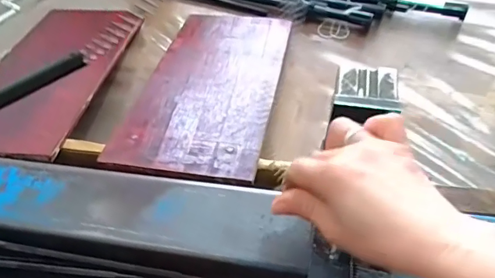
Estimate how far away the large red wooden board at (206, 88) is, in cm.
55.7
